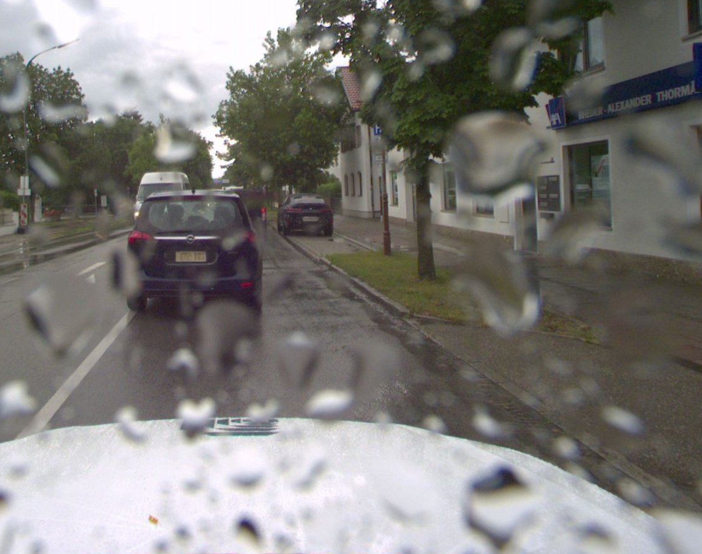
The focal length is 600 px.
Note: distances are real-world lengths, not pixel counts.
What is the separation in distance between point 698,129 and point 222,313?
7494 mm

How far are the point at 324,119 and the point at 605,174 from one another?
26.3 meters

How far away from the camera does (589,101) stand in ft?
39.2

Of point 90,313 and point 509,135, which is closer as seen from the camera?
point 90,313

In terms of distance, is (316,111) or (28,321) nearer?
(28,321)

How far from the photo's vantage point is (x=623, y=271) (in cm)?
1163

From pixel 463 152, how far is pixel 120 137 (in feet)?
209

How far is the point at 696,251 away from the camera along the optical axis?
10.1 metres

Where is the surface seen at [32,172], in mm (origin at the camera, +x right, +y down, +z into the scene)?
(-19810, -6150, 33433)

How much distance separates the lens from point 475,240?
18.6 meters

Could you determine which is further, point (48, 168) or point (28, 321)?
point (48, 168)

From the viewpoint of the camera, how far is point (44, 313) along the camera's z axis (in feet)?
24.1

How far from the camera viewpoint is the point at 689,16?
964cm

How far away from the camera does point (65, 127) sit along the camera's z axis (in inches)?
1355

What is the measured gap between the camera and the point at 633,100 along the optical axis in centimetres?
1070

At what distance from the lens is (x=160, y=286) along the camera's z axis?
23.2 feet

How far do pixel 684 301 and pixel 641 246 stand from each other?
269 centimetres

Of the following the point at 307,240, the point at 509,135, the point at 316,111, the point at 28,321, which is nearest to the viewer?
the point at 28,321

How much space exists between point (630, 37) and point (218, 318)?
8.46 m

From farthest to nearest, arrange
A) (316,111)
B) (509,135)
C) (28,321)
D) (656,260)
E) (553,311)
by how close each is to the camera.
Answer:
(316,111), (509,135), (656,260), (553,311), (28,321)

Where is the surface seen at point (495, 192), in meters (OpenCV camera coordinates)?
(3.57, -2.27, 16.88)

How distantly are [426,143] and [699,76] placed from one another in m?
3.30

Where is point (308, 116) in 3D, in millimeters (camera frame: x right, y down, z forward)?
(-2526, -8694, 32489)
